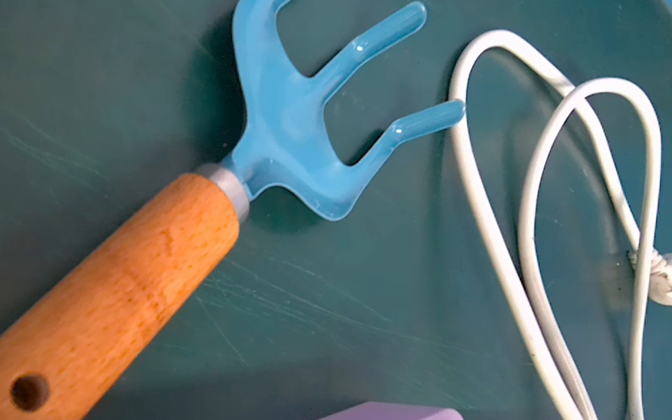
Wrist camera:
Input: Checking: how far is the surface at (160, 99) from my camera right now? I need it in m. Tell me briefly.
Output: Depth: 0.133 meters.
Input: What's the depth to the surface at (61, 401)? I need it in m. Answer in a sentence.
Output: It's about 0.080 meters away.
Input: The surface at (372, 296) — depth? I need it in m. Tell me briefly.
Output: Around 0.186 meters.
